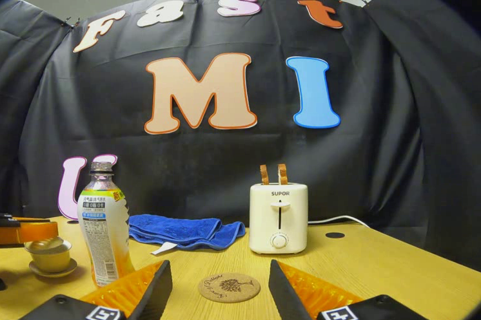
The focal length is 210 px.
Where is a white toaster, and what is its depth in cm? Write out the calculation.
Location: (278, 217)
Opposite edges: (249, 218), (307, 218)
Size in the image = 307 - 249 = 58 px
Real size ≈ 13.9 cm
Distance = focal length × real size / size in the image = 210 × 13.9 / 58 = 50.3 cm
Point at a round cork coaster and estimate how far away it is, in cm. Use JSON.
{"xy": [229, 287], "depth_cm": 30.8}
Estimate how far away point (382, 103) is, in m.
0.672
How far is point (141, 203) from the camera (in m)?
0.838
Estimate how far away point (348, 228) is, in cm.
63.3
